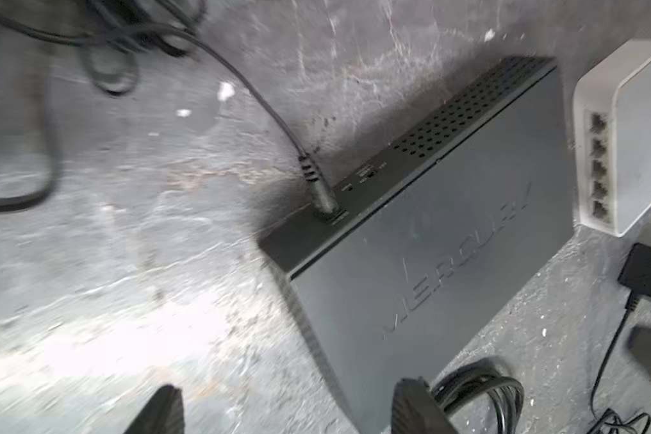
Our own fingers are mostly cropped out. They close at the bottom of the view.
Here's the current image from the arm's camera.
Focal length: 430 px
Could you work out how far sideways the hand must move to line up with the small white box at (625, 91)?
(A) right: 0.194 meters
(B) left: 0.194 meters
-> A
how far ahead along the gripper direction is the small white box
(A) 0.089 meters
(B) 0.172 meters
(C) 0.636 meters
(D) 0.330 meters
-> B
Would you say the end effector should go up or down, in its camera view, to point directly at the small white box?
(A) up
(B) down
-> A
